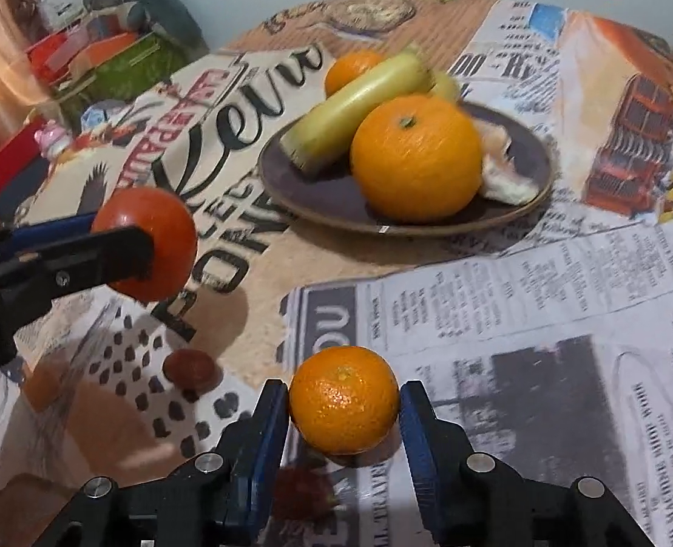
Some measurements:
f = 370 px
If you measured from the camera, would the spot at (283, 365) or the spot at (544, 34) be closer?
the spot at (283, 365)
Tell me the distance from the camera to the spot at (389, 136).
about 161mm
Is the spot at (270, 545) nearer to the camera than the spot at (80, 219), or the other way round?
the spot at (270, 545)
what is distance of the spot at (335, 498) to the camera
about 115mm
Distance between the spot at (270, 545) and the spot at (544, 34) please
about 525mm
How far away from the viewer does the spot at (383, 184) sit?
about 167mm
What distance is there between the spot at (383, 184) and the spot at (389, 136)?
about 22mm
